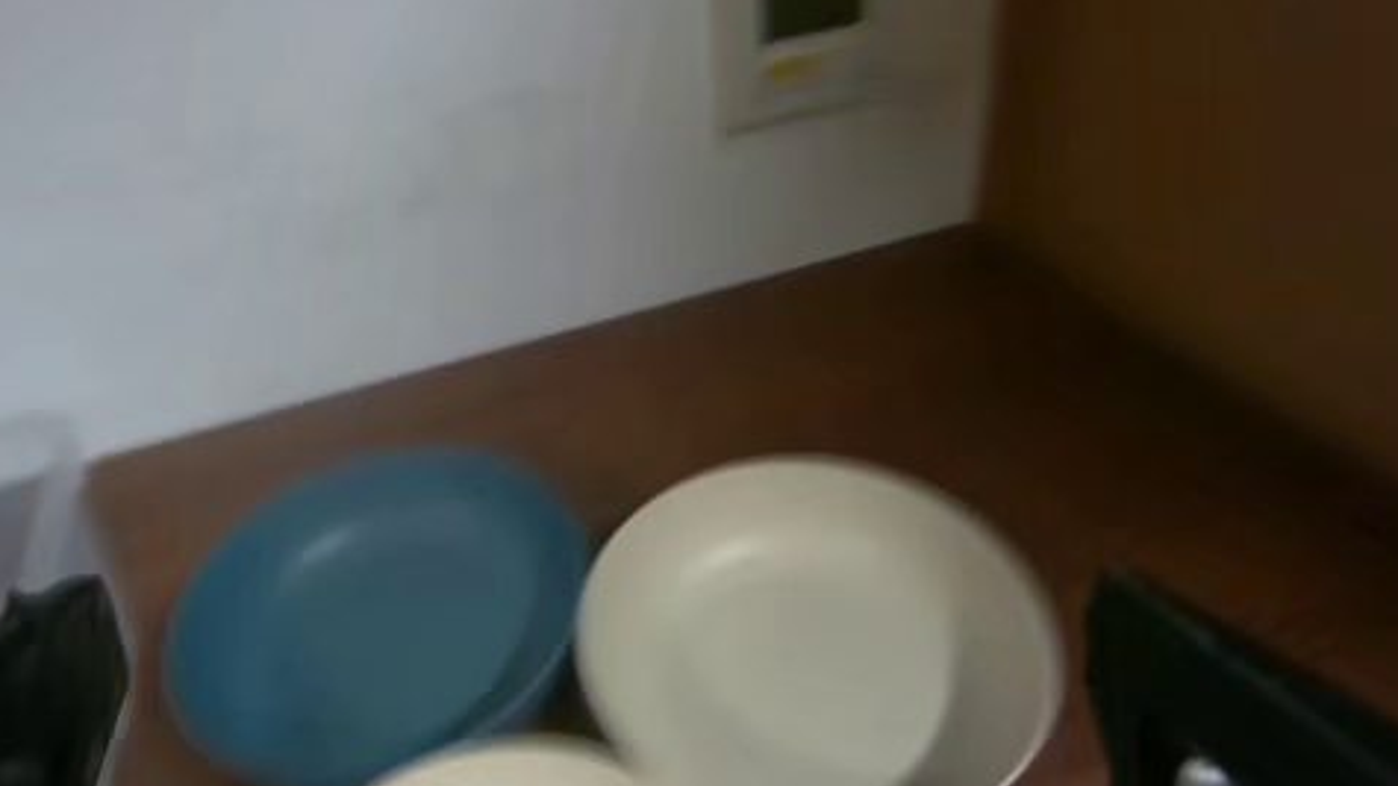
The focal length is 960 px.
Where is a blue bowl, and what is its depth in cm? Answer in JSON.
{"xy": [381, 602], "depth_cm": 50.3}
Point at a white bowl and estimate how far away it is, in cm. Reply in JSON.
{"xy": [825, 649], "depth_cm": 45.6}
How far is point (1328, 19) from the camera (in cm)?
48.6
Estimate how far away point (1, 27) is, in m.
0.50
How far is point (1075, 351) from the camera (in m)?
0.63
